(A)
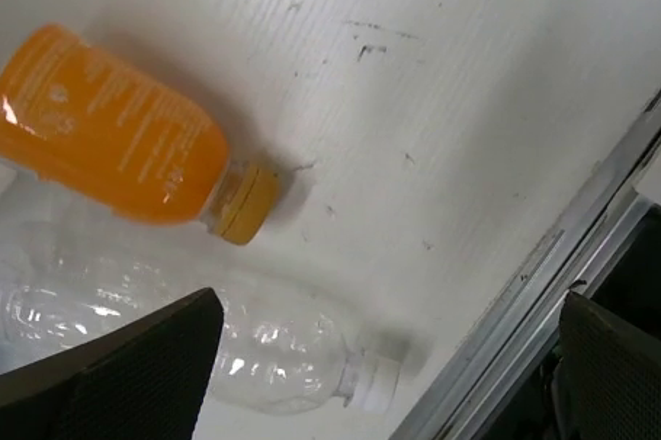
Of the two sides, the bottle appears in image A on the left.
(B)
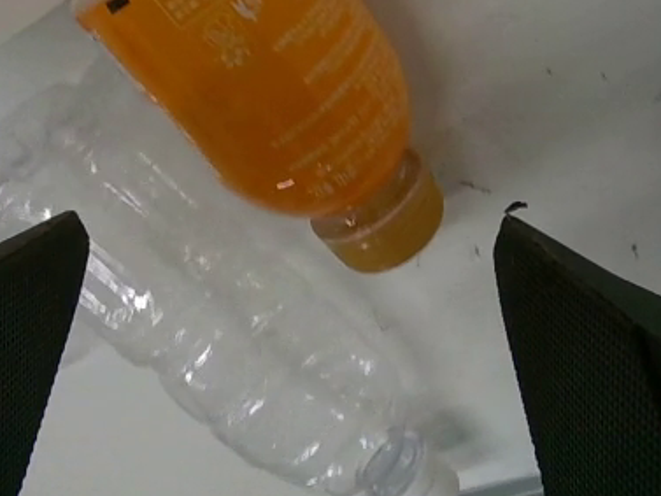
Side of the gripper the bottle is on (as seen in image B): left
